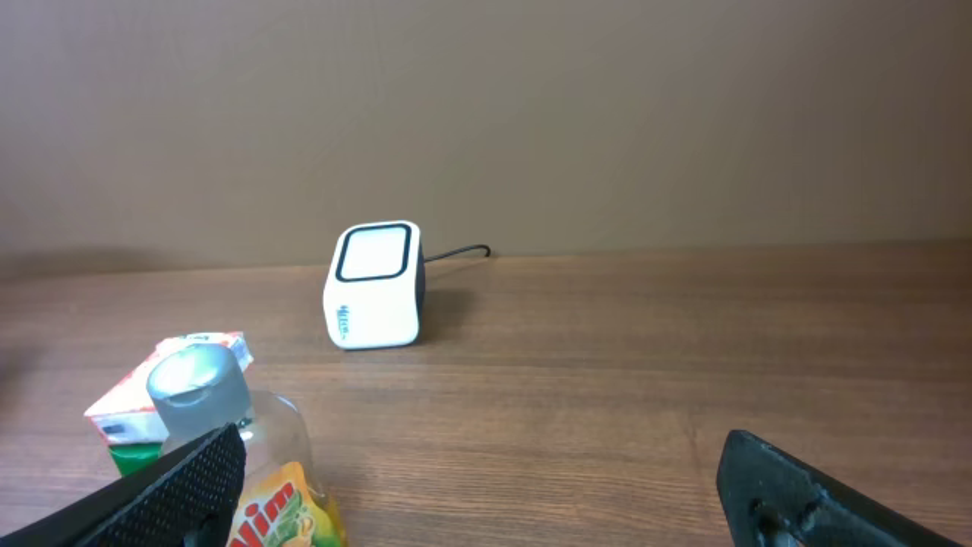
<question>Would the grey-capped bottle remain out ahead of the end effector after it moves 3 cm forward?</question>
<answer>yes</answer>
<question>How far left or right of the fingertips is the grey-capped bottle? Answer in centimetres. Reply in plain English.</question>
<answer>With respect to the gripper tips, the lateral displacement of the grey-capped bottle is 10.0 cm to the left.</answer>
